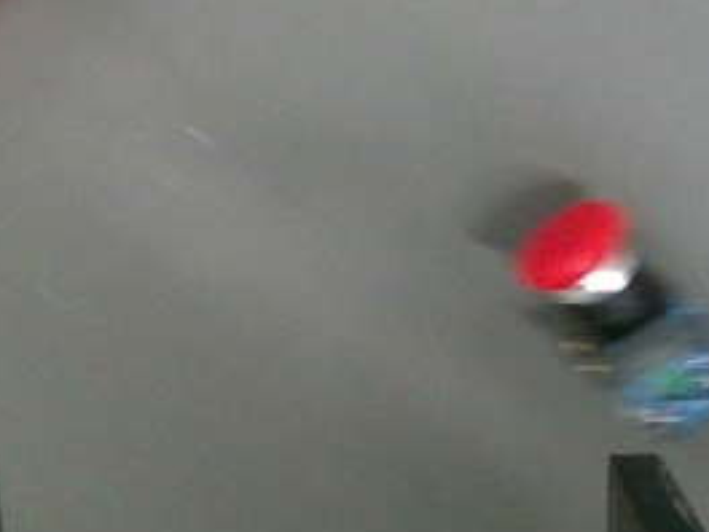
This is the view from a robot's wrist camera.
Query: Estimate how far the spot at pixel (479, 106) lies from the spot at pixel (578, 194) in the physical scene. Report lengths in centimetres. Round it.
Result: 5 cm
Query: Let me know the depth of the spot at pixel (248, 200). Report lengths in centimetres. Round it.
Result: 37 cm
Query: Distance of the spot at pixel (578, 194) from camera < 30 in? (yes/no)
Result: Yes
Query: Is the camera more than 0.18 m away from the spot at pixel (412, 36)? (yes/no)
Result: Yes
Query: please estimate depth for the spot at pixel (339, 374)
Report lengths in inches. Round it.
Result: 15 in
